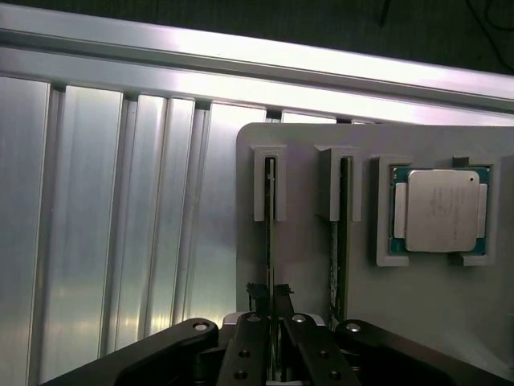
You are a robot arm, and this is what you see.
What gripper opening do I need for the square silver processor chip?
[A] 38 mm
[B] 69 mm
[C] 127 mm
A
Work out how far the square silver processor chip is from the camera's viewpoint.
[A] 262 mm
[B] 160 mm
B
